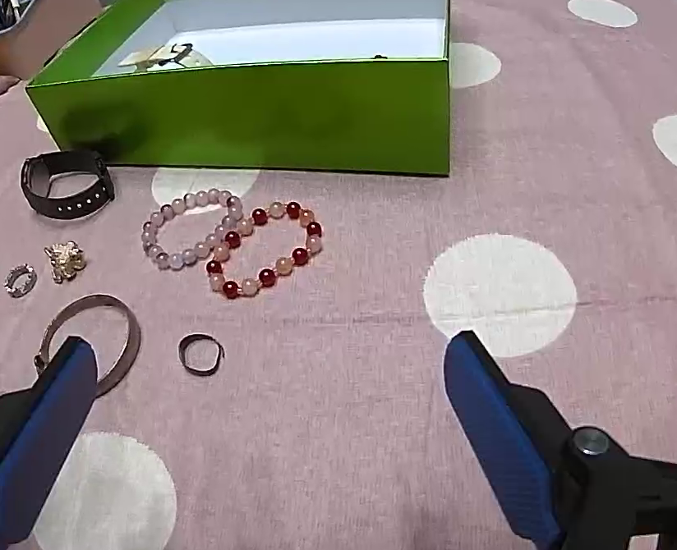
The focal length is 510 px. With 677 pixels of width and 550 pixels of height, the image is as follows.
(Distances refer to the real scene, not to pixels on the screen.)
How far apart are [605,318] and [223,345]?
0.177 m

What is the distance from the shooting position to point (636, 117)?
0.941 ft

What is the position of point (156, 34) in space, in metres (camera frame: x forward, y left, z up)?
(0.413, 0.168, 0.223)

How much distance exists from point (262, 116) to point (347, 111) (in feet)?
0.159

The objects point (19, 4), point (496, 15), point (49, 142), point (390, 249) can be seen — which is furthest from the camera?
point (19, 4)

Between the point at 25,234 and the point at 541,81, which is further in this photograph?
the point at 541,81

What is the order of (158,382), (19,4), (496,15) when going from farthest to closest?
(19,4), (496,15), (158,382)

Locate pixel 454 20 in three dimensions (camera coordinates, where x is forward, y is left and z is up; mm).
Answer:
(390, -107, 215)

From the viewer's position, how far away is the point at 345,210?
0.271 metres

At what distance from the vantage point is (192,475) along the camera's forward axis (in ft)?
0.624

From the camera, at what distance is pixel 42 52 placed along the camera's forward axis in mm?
457

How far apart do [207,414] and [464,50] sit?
0.318 m

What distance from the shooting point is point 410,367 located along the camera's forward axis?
0.691ft

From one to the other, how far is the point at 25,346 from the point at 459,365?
234 millimetres

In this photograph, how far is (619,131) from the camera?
0.922ft

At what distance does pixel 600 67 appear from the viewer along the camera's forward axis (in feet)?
1.068

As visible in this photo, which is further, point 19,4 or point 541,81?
point 19,4

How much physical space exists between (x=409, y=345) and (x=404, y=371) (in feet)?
0.042

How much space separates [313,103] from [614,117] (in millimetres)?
202

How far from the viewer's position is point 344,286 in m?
0.240

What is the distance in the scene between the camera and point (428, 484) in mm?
179

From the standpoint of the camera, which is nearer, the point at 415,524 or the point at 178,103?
the point at 415,524

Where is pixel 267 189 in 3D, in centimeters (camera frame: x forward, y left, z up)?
(28.9, 4.1, 5.0)
